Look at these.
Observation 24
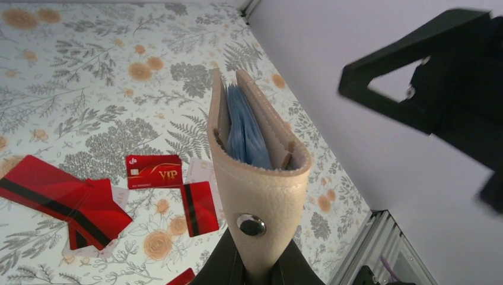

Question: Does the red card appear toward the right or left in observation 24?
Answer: left

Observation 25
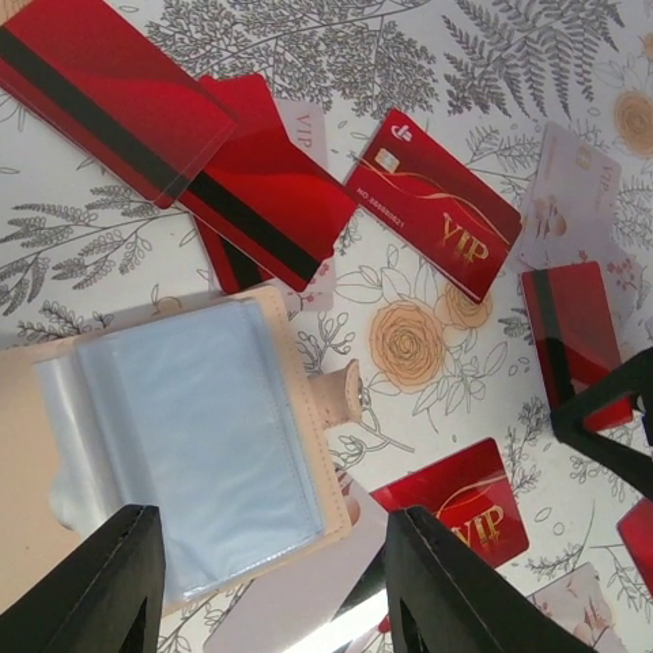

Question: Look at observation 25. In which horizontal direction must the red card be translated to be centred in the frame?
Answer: left

